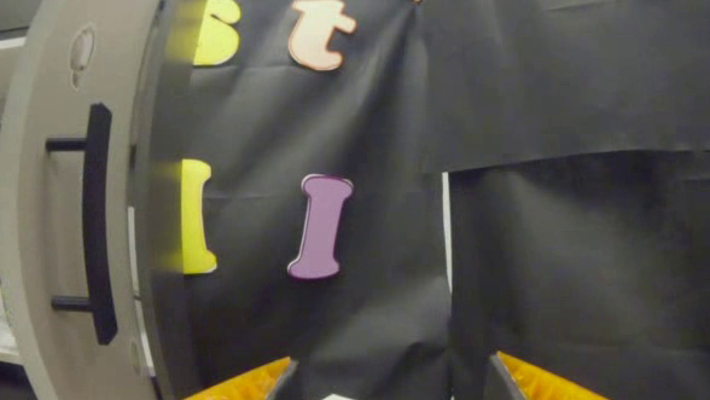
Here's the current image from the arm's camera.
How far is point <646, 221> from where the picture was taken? 54.3 centimeters from the camera.
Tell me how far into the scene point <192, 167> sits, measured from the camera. 83.5 centimeters.
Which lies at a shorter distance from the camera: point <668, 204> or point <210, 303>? Point <668, 204> is nearer.
